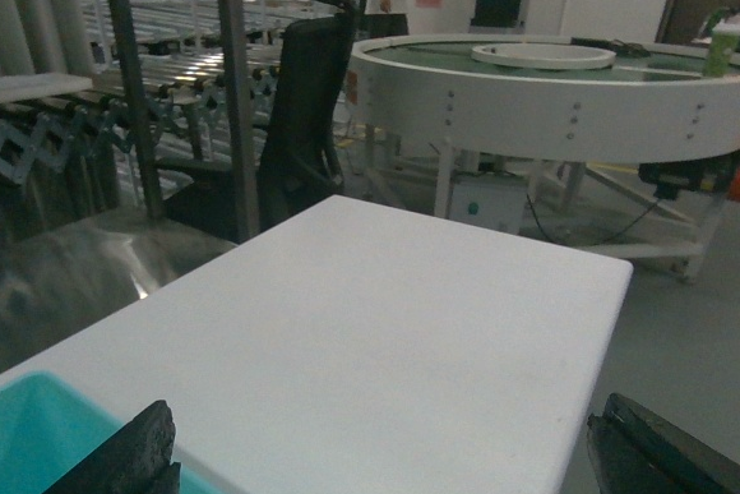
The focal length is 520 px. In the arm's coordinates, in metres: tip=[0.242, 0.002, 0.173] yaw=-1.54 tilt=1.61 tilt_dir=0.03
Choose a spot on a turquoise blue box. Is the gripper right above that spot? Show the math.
Turquoise blue box: at (0, 471)
Spot straight below the gripper: below the image
Offset right in the image ≈ -0.231 m
Offset up in the image ≈ 0.161 m
Image right, in the arm's axes = (cos(yaw), sin(yaw)) = (cos(-1.54), sin(-1.54)) = (0.031, -1.000)
Image up, in the arm's axes = (-sin(yaw), cos(yaw)) = (1.000, 0.031)
Move = offset right × image right + offset up × image up = -0.231 × (0.031, -1.000) + 0.161 × (1.000, 0.031) = (0.154, 0.236) m
Goal = tip + move = (0.242, 0.002) + (0.154, 0.236) = (0.396, 0.238) m
Length of the move = √(0.154² + 0.236²) = 0.282 m
Lined up (within 0.02 m)? 0.282 ≥ 0.02, so no
